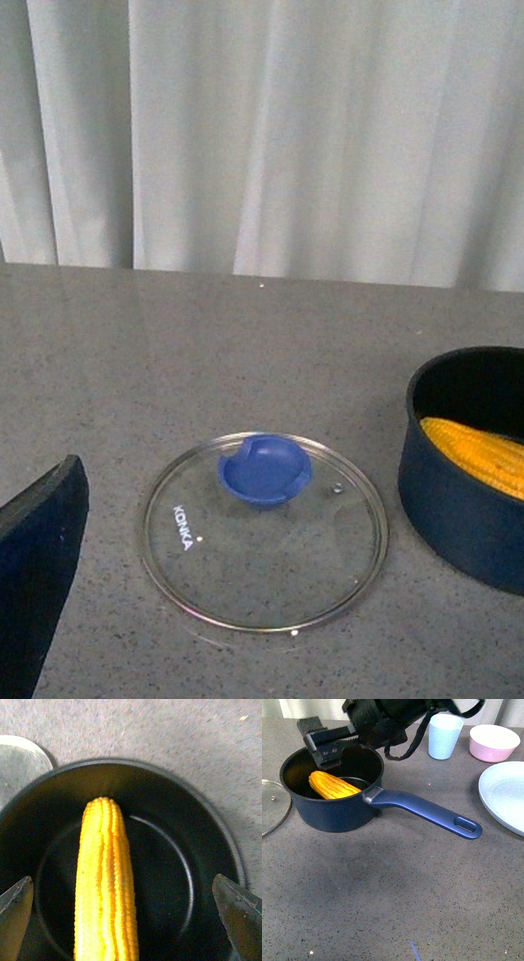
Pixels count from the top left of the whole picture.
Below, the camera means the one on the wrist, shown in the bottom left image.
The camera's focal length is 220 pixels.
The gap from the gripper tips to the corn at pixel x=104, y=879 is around 6 centimeters.
